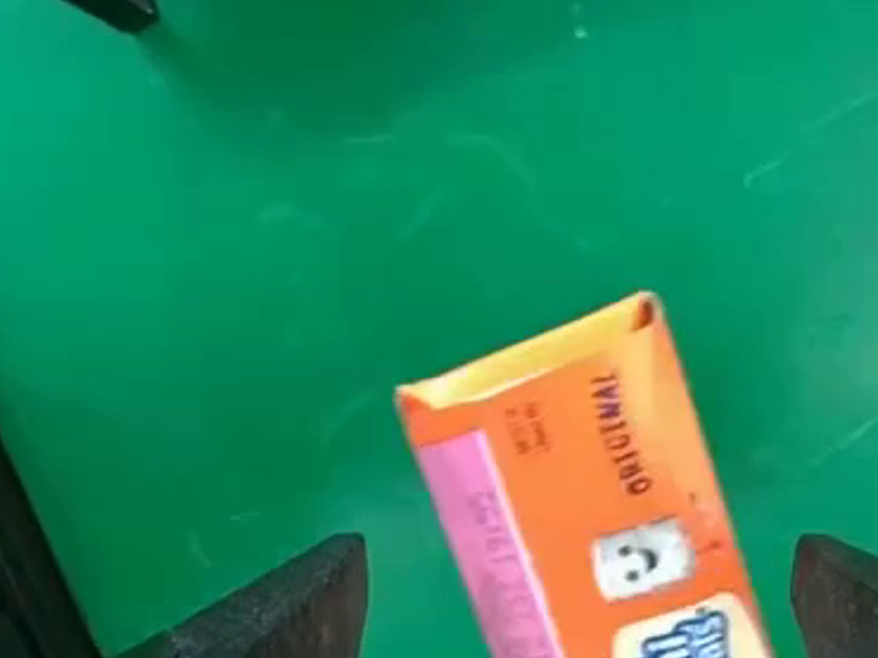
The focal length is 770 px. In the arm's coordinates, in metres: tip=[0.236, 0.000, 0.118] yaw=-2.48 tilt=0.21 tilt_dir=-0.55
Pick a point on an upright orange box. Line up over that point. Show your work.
Upright orange box: at (601, 557)
Where the gripper would land: (583, 562)
Gap right in the image ≈ 0.003 m
Gap up in the image ≈ 0.000 m
Image right, in the arm's axes = (cos(yaw), sin(yaw)) = (cos(-2.48), sin(-2.48)) = (-0.789, -0.614)
Image up, in the arm's axes = (-sin(yaw), cos(yaw)) = (0.614, -0.789)
Move = gap right × image right + gap up × image up = 0.003 × (-0.789, -0.614) + 0.000 × (0.614, -0.789) = (-0.002, -0.002) m
New position = tip + move = (0.236, 0.000) + (-0.002, -0.002) = (0.234, -0.002) m
Length of the move = √((-0.002)² + (-0.002)²) = 0.003 m
Lined up to begin with (within 0.02 m)? 0.003 < 0.02, so yes
